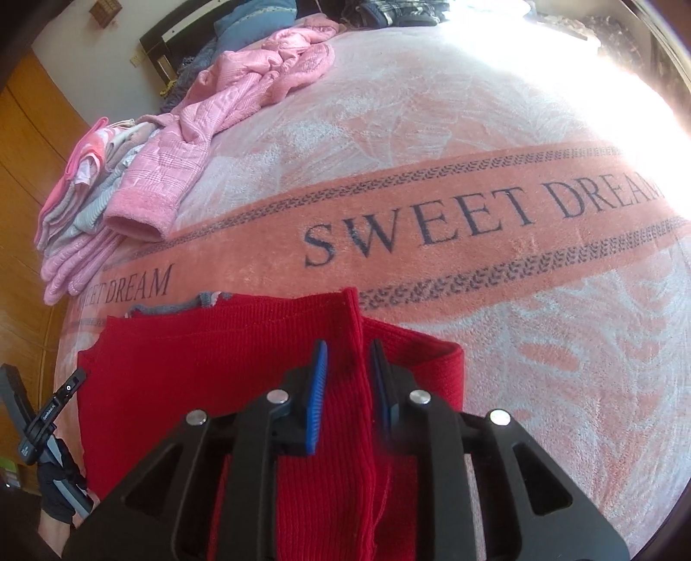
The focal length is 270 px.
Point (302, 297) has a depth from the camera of 176 mm.
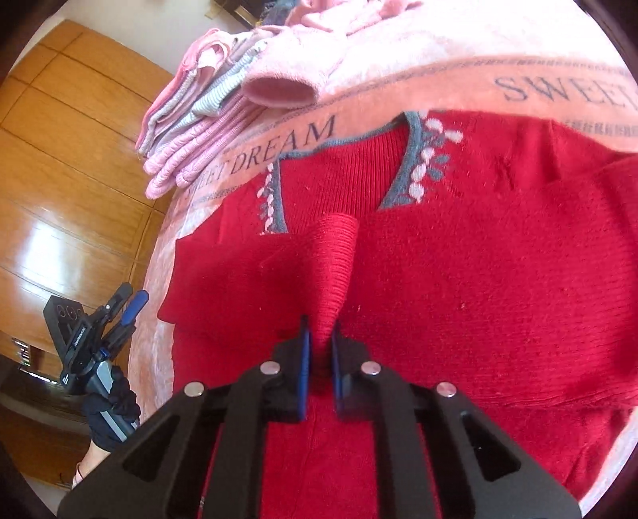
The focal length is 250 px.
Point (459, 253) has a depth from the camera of 115 mm.
